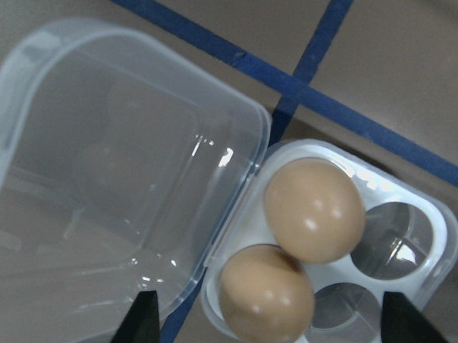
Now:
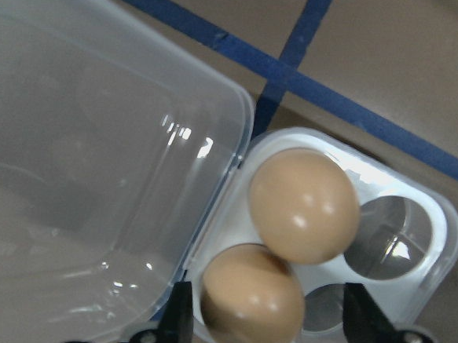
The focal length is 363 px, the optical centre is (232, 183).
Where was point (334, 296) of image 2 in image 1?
[342, 295]
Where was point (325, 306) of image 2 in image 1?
[333, 304]
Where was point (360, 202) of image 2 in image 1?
[366, 208]
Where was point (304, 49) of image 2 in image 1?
[316, 66]
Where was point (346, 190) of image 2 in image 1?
[352, 196]
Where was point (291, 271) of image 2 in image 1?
[302, 270]
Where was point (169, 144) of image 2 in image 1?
[193, 154]
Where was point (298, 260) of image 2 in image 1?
[309, 260]
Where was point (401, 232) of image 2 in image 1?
[405, 236]
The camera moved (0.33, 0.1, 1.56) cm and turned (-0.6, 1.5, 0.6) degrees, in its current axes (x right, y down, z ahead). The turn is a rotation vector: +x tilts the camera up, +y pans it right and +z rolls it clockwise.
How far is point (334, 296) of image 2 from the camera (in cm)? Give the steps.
In image 1: (342, 295)
Lens distortion: small
Corrected for the turn = (342, 295) rotated by (0.6, -1.5, -0.6) degrees = (333, 289)
Parallax in y = 289 - 296 = -7 px, too small to triangulate
Estimated depth ≈ 18.4 cm
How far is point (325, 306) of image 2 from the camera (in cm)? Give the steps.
In image 1: (333, 304)
Lens distortion: small
Corrected for the turn = (333, 304) rotated by (0.6, -1.5, -0.6) degrees = (324, 298)
Parallax in y = 298 - 306 = -8 px, too small to triangulate
Estimated depth ≈ 18.5 cm
